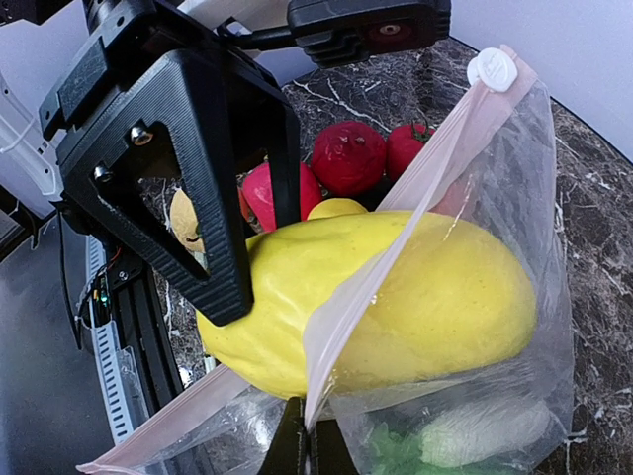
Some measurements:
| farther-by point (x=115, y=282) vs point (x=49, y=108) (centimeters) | 35 |
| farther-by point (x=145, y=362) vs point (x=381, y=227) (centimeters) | 28 |
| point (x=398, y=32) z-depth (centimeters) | 10 |
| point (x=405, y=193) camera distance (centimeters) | 11 |
